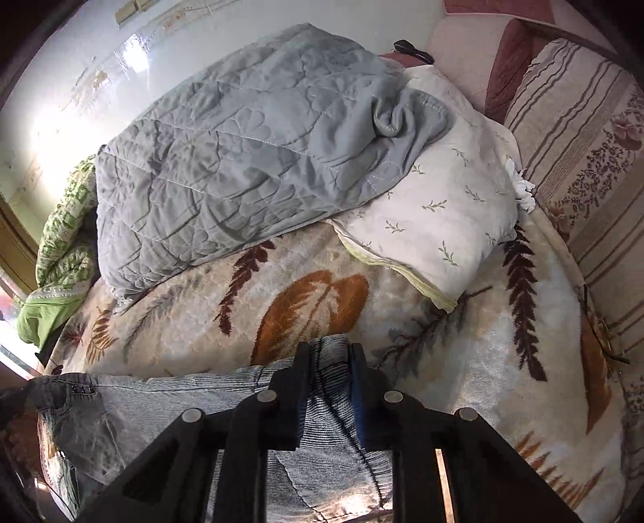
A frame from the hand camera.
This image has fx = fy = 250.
So is the grey quilted cover at (x=241, y=160) further from the camera than 200 mm, would you say? Yes or no? yes
Is a cream pillow visible? Yes or no? yes
